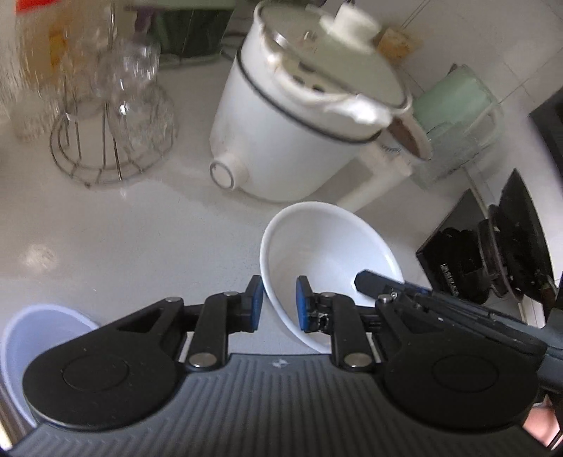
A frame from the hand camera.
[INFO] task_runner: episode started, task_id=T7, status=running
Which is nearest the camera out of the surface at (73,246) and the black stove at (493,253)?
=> the surface at (73,246)
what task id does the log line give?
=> Task id T7
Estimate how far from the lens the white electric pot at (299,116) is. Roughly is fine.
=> approx. 20 cm
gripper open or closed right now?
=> Mostly closed, small gap between fingers
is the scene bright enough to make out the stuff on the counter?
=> Yes, it's bright enough to see the items on the counter clearly.
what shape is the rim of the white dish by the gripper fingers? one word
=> Round
